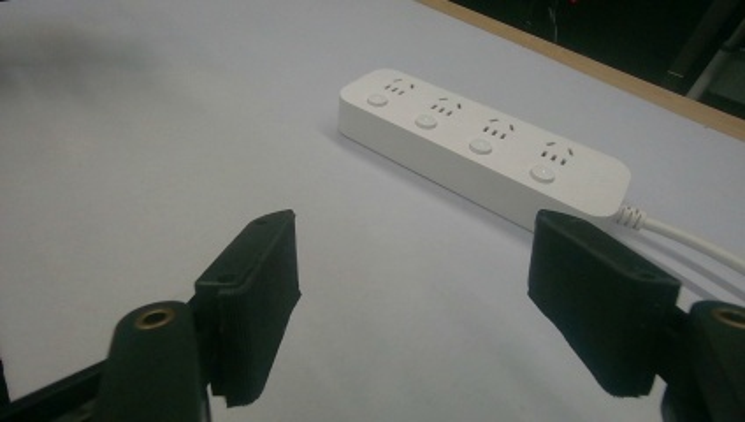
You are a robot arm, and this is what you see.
What is the true length of the power strip, not its size in pixels in centimetres? Digits only.
Answer:
18.9
Depth to the round button at 480,145, please. (Unit: centimetres) Digits only.
Answer:
24.5
Depth to the power strip, please. (Unit: centimetres) Digits only.
Answer:
23.5
